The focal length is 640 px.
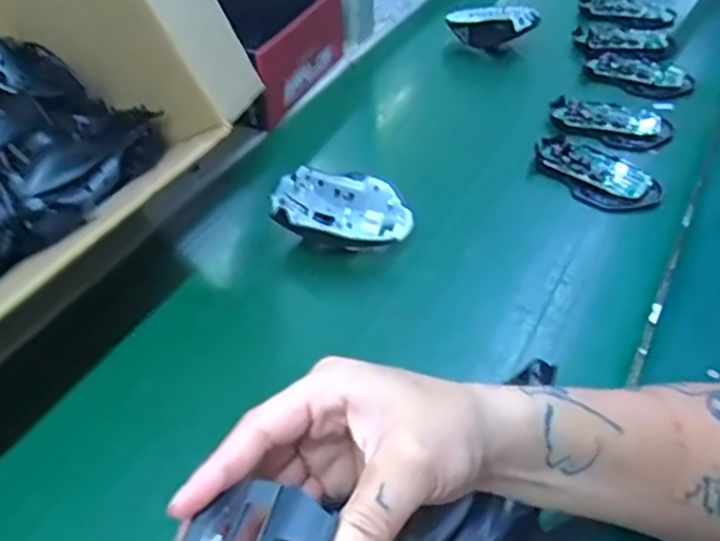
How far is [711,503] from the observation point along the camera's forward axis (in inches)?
12.64

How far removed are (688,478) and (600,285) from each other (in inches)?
8.43

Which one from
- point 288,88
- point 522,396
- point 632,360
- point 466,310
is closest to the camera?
point 522,396

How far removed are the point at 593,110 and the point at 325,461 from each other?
527mm

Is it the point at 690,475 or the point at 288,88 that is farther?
the point at 288,88

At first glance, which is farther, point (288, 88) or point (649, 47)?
point (649, 47)

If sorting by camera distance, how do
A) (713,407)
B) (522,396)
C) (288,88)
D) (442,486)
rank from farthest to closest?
(288,88) → (713,407) → (522,396) → (442,486)

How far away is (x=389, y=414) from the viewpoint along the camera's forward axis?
26.0 cm

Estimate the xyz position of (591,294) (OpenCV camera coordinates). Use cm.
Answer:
(17.7, 1.9, 50.2)

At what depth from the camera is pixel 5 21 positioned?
549 mm

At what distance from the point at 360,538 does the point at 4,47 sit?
47.1cm

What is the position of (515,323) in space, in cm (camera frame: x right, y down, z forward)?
(11.6, 4.0, 49.0)

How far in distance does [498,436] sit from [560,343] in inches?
8.21

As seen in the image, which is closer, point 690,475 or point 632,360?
point 690,475

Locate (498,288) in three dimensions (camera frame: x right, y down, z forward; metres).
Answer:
(0.111, 0.014, 0.522)

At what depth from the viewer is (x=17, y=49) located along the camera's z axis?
0.498 m

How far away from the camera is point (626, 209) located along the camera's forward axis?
58.0 cm

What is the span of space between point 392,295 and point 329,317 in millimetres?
55

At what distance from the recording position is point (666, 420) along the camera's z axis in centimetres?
32.1

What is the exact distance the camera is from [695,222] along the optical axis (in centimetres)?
57.7

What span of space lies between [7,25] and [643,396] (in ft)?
1.892

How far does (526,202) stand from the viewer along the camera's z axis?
0.600m

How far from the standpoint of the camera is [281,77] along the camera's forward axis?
2.145 ft
